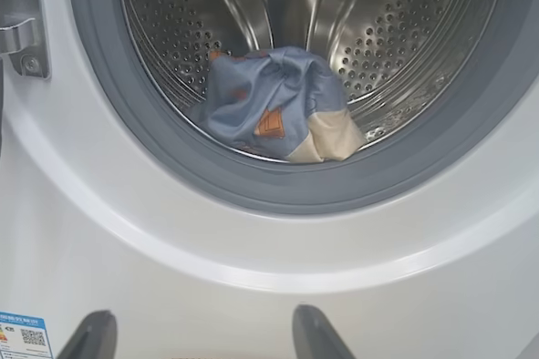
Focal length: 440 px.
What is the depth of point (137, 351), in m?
0.477
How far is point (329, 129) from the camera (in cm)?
39.9
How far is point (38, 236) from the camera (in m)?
0.384
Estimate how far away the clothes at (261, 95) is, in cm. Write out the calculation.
Actual size ≈ 13.8 cm
Opposite edges: (207, 81), (354, 121)
Size in the image = √((354 - 207)² + (121 - 81)²) = 152 px
Distance from the camera = focal length · actual size / size in the image = 440 · 13.8 / 152 = 39.9 cm
